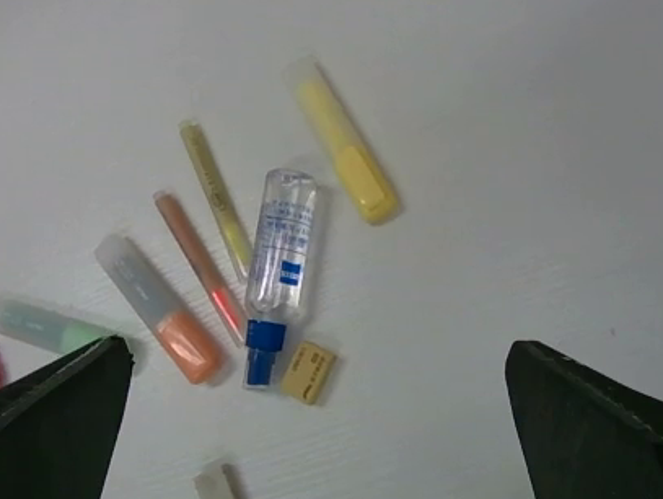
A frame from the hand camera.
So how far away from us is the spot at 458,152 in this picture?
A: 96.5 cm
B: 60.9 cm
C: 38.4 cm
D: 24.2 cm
C
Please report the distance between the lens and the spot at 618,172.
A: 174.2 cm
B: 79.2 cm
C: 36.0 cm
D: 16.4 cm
C
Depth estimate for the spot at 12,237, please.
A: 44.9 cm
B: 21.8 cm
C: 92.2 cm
A
